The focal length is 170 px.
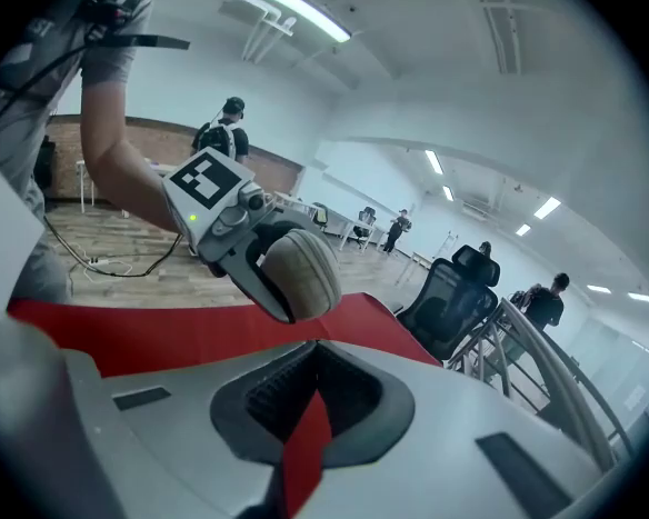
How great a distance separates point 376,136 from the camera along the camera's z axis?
93.69 inches

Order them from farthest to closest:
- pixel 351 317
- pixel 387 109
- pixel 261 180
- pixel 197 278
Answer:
pixel 261 180
pixel 387 109
pixel 197 278
pixel 351 317

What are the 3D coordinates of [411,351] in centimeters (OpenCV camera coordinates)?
(28.2, 29.6, 46.6)

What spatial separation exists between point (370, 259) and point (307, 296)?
4.866 metres

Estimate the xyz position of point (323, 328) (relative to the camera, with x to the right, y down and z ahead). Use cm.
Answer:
(-0.1, 18.8, 43.6)

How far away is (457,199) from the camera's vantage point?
18.095 feet

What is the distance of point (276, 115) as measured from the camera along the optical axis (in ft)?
8.537

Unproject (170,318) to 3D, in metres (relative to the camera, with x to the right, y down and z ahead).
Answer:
(-0.332, 0.129, 0.271)

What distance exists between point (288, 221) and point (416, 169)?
23.941ft

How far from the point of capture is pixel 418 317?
3.949 ft

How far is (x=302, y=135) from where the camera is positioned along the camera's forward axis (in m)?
3.122

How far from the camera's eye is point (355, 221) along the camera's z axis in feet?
14.967

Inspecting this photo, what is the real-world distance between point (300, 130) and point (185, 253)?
10.677 ft

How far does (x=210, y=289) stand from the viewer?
1468mm

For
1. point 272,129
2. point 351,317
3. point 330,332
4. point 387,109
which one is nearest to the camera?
point 330,332

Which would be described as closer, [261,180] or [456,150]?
[456,150]

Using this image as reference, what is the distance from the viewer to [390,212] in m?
6.271

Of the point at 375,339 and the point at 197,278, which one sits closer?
the point at 375,339

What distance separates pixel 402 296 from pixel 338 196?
3110 millimetres

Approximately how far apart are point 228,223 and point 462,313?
1454 millimetres

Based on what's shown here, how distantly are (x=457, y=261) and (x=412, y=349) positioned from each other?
96.1 cm

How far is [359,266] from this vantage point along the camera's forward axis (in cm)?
394.0
